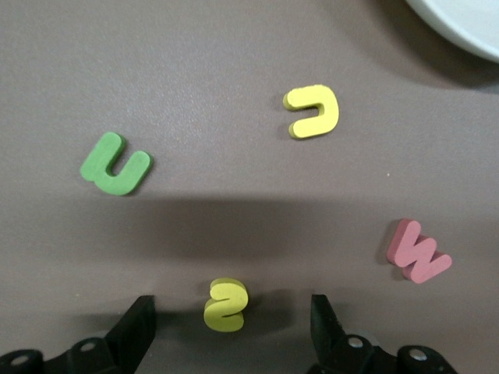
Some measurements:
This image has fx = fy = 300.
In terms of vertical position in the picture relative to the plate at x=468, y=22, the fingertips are further down.
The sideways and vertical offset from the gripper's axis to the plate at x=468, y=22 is 118 mm right and 146 mm up.
